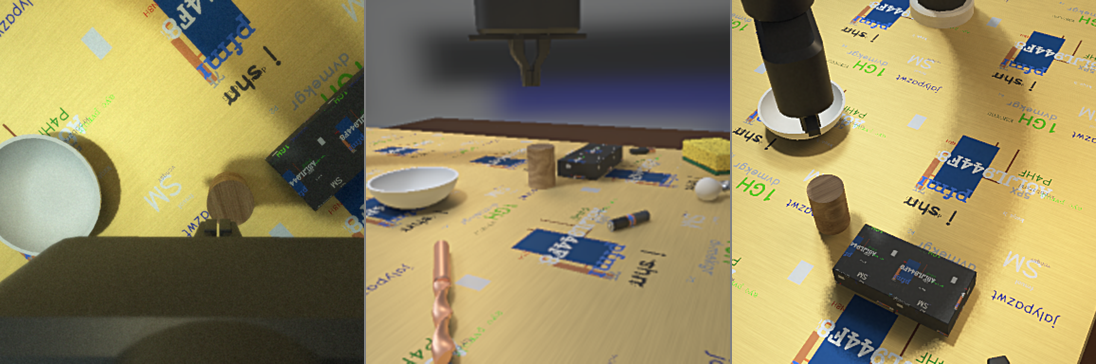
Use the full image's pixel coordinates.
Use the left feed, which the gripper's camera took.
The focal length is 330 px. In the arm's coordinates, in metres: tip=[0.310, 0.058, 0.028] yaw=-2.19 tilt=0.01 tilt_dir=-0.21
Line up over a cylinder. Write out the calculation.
Cylinder: pixel (230, 198)
Going straight down, the gripper lands at: (218, 202)
Offset right in the picture ≈ 0.008 m
Offset up in the picture ≈ 0.003 m
Picture right, in the arm's axes = (cos(yaw), sin(yaw)) = (cos(-2.19), sin(-2.19)) = (-0.580, -0.814)
Picture up, in the arm's axes = (-sin(yaw), cos(yaw)) = (0.814, -0.580)
Move = offset right × picture right + offset up × picture up = 0.008 × (-0.580, -0.814) + 0.003 × (0.814, -0.580) = (-0.002, -0.008) m
Goal = tip + move = (0.310, 0.058) + (-0.002, -0.008) = (0.308, 0.050) m
Distance to move = √((-0.002)² + (-0.008)²) = 0.008 m
Already lined up (within 0.02 m)? 0.008 < 0.02, so yes
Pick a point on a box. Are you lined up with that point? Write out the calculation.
Box: pixel (346, 133)
Going straight down, the gripper lands at: (218, 202)
Offset right in the picture ≈ 0.097 m
Offset up in the picture ≈ 0.048 m
Picture right, in the arm's axes = (cos(yaw), sin(yaw)) = (cos(-2.19), sin(-2.19)) = (-0.580, -0.814)
Picture up, in the arm's axes = (-sin(yaw), cos(yaw)) = (0.814, -0.580)
Move = offset right × picture right + offset up × picture up = 0.097 × (-0.580, -0.814) + 0.048 × (0.814, -0.580) = (-0.017, -0.107) m
Goal = tip + move = (0.310, 0.058) + (-0.017, -0.107) = (0.293, -0.049) m
Distance to move = √((-0.017)² + (-0.107)²) = 0.108 m
Lined up (within 0.02 m)? 0.108 ≥ 0.02, so no
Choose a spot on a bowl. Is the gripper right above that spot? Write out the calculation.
Bowl: pixel (37, 193)
Going straight down, the gripper lands at: (218, 202)
Offset right in the picture ≈ -0.155 m
Offset up in the picture ≈ -0.001 m
Picture right, in the arm's axes = (cos(yaw), sin(yaw)) = (cos(-2.19), sin(-2.19)) = (-0.580, -0.814)
Picture up, in the arm's axes = (-sin(yaw), cos(yaw)) = (0.814, -0.580)
Move = offset right × picture right + offset up × picture up = -0.155 × (-0.580, -0.814) + (-0.001) × (0.814, -0.580) = (0.089, 0.127) m
Goal = tip + move = (0.310, 0.058) + (0.089, 0.127) = (0.399, 0.185) m
Distance to move = √(0.089² + 0.127²) = 0.155 m
Lined up (within 0.02 m)? 0.155 ≥ 0.02, so no
